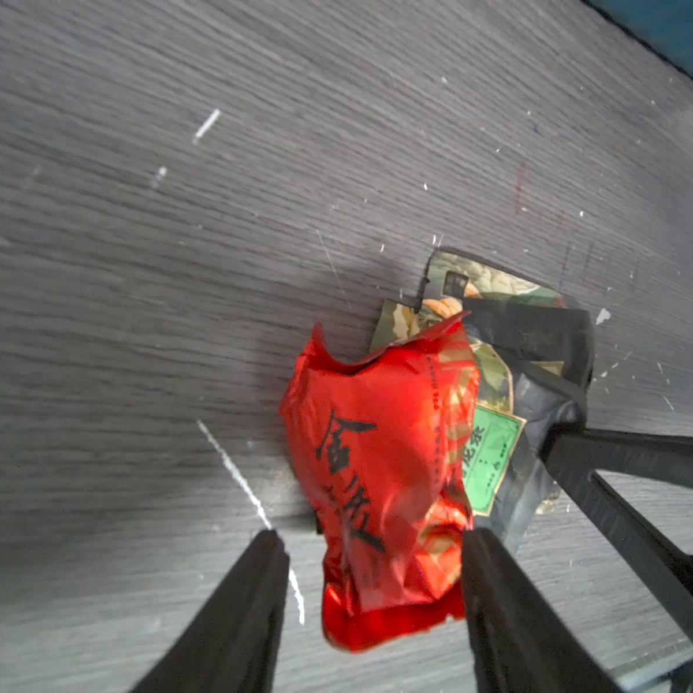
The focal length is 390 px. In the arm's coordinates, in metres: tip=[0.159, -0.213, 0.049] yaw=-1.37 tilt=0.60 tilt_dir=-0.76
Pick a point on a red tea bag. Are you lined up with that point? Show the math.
Red tea bag: at (373, 457)
Going straight down, the gripper lands at: (364, 556)
Gap right in the image ≈ 0.003 m
Gap up in the image ≈ 0.023 m
Image right, in the arm's axes = (cos(yaw), sin(yaw)) = (cos(-1.37), sin(-1.37)) = (0.199, -0.980)
Image up, in the arm's axes = (-sin(yaw), cos(yaw)) = (0.980, 0.199)
Move = gap right × image right + gap up × image up = 0.003 × (0.199, -0.980) + 0.023 × (0.980, 0.199) = (0.023, 0.002) m
Goal = tip + move = (0.159, -0.213) + (0.023, 0.002) = (0.182, -0.211) m
Distance to move = √(0.023² + 0.002²) = 0.023 m
Lined up (within 0.02 m)? 0.023 ≥ 0.02, so no
